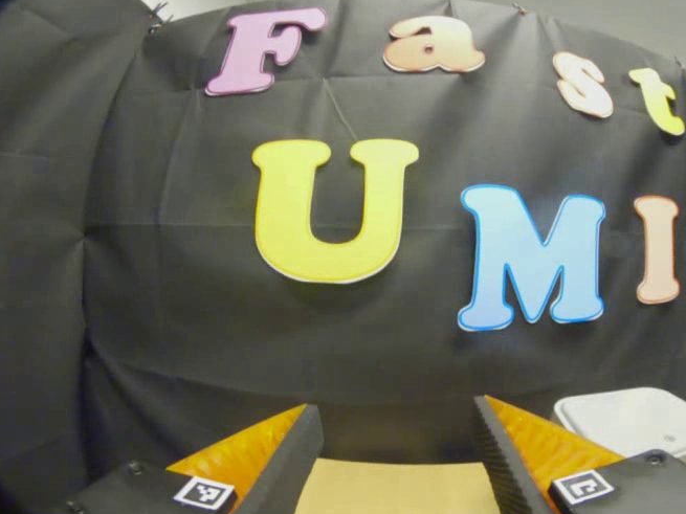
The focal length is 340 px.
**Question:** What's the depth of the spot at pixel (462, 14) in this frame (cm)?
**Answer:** Maybe 59.3cm.

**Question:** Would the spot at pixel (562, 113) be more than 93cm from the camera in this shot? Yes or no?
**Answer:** no

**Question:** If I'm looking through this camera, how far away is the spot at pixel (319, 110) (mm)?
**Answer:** Maybe 639mm.

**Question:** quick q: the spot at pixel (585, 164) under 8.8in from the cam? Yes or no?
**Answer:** no

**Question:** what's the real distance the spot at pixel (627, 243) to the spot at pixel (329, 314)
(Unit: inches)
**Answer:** They're about 26.4in apart.

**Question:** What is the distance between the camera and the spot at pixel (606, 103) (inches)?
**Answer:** Close to 21.1in.

